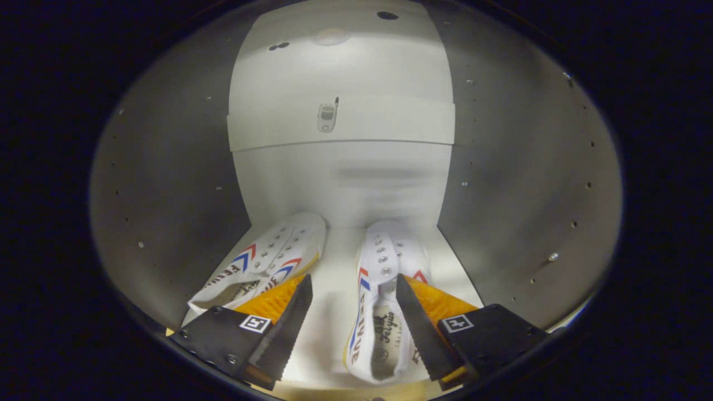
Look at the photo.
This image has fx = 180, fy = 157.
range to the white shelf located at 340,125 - 21 cm
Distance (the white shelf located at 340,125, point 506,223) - 23 cm
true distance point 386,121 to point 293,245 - 21 cm
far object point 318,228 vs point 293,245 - Point 318,228
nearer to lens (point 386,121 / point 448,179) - Point 386,121
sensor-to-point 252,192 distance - 27 cm
